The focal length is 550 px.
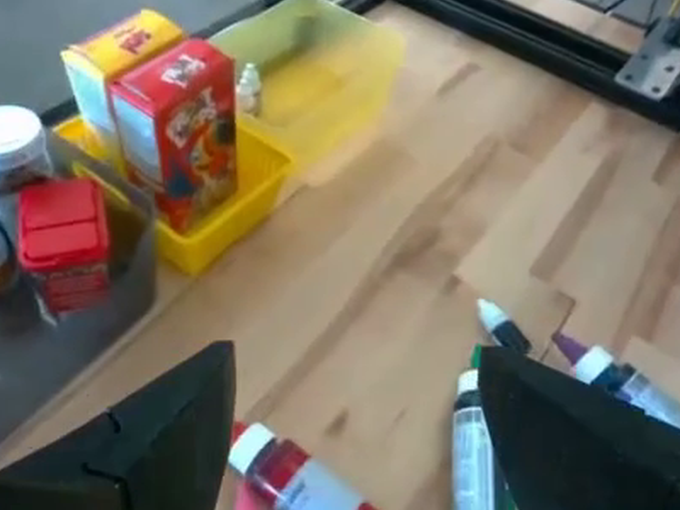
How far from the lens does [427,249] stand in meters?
0.442

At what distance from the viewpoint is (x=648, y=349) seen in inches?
16.13

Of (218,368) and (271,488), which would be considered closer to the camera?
(218,368)

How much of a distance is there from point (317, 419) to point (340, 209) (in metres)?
0.182

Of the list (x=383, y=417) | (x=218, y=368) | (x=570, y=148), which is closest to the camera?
(x=218, y=368)

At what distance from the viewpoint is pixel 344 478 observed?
32.1 cm

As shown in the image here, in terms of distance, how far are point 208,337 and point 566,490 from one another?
0.315 meters

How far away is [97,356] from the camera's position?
0.346m

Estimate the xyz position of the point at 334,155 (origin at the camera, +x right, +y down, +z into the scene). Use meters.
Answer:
(-0.006, -0.089, 0.497)

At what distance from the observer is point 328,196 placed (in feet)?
1.526

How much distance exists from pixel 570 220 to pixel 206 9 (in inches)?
82.64

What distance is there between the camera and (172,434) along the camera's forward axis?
2.72 inches

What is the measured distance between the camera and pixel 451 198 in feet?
1.583

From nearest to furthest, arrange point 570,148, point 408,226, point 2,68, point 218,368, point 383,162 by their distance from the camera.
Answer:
1. point 218,368
2. point 408,226
3. point 383,162
4. point 570,148
5. point 2,68

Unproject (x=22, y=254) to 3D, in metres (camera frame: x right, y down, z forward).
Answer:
(-0.173, -0.001, 0.289)

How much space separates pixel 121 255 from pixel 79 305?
1.70 inches

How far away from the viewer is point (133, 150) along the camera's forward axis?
36.2 cm

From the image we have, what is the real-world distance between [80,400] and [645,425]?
0.331 metres

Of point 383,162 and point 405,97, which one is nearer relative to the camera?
point 383,162

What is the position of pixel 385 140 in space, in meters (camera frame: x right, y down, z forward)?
(0.041, -0.107, 0.519)

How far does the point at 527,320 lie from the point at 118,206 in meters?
0.298

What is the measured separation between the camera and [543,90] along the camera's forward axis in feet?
1.976
